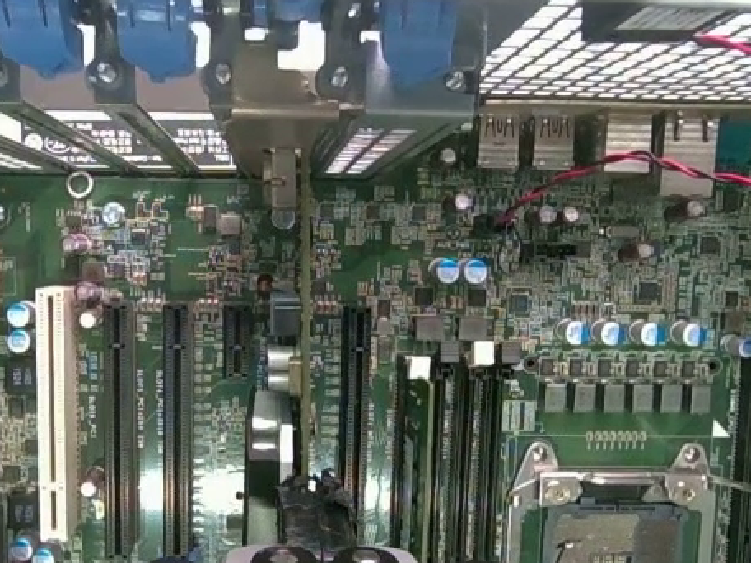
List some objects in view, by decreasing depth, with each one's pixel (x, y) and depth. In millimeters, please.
1. black memory slot: [117, 420]; 228 mm
2. black memory slot: [177, 366]; 227 mm
3. black memory slot: [237, 323]; 224 mm
4. black memory slot: [354, 321]; 224 mm
5. blue capacitor: [18, 341]; 219 mm
6. blue capacitor: [18, 315]; 218 mm
7. blue capacitor: [475, 270]; 218 mm
8. white pci slot: [56, 366]; 215 mm

